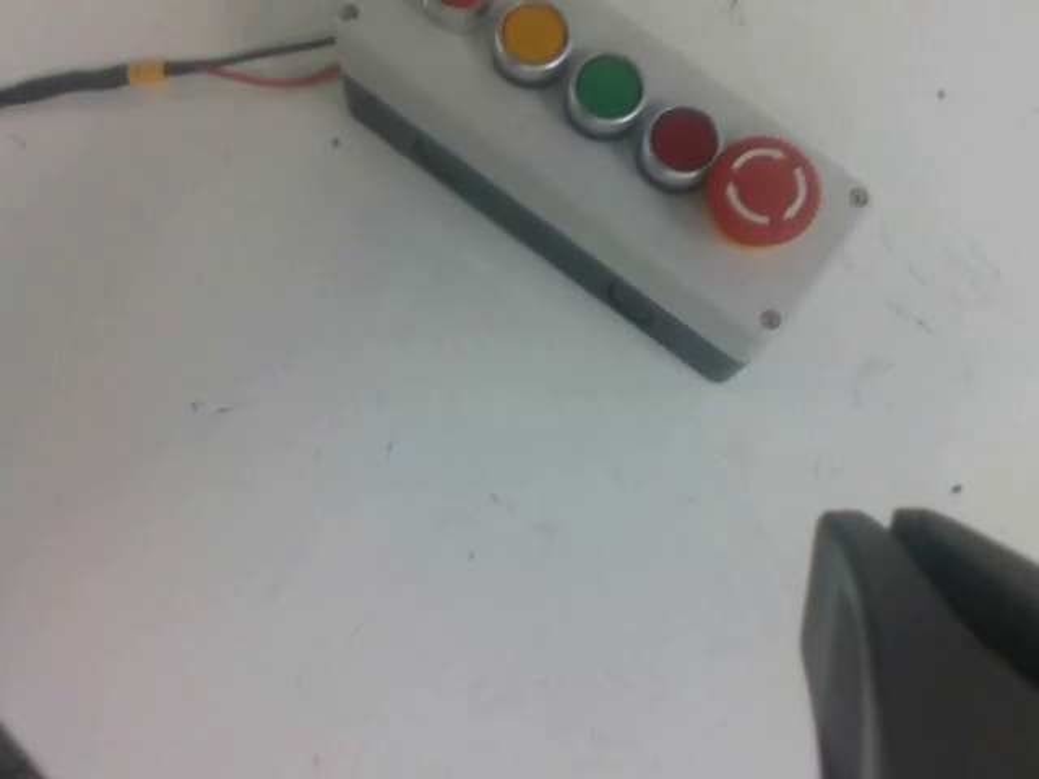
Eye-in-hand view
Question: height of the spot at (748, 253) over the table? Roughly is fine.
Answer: 7 centimeters

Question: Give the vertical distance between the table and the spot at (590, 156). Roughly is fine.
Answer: 7 centimeters

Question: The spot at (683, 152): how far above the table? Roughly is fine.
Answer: 8 centimeters

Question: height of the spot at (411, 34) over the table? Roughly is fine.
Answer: 7 centimeters

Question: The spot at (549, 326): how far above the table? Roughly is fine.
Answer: 0 centimeters

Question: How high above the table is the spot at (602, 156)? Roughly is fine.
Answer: 7 centimeters

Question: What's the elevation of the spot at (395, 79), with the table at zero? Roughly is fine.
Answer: 6 centimeters

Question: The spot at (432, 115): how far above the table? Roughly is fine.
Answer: 5 centimeters

